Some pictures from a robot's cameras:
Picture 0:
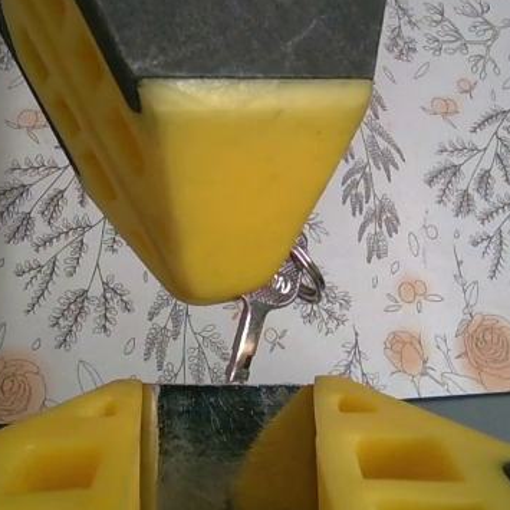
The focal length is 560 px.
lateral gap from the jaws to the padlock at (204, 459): 3 mm left
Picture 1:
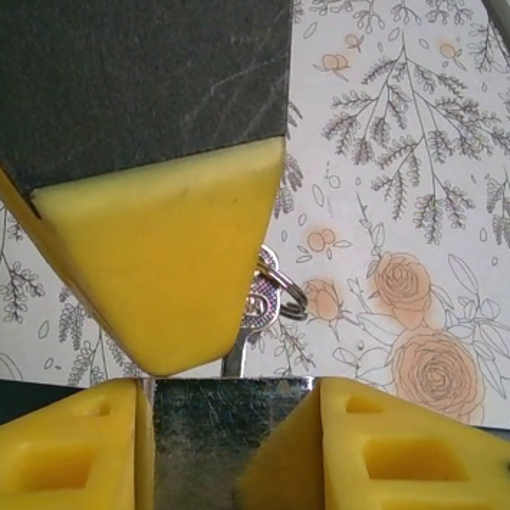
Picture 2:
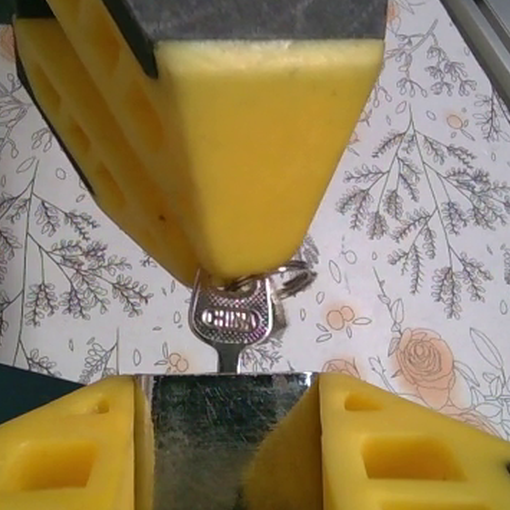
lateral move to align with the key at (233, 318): 1 mm right
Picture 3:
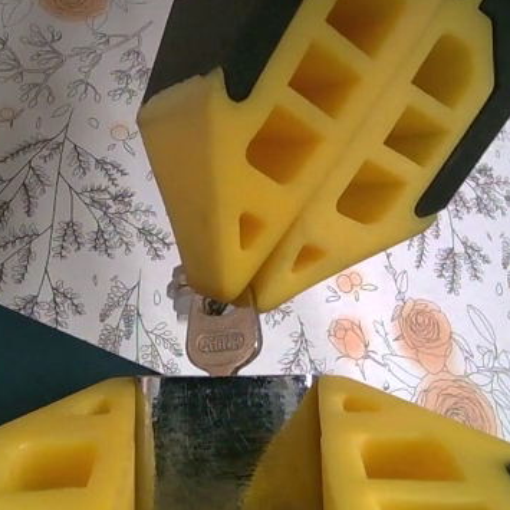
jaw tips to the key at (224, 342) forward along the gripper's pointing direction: 6 mm
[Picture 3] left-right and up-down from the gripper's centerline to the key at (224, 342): 0 mm left; 8 mm up
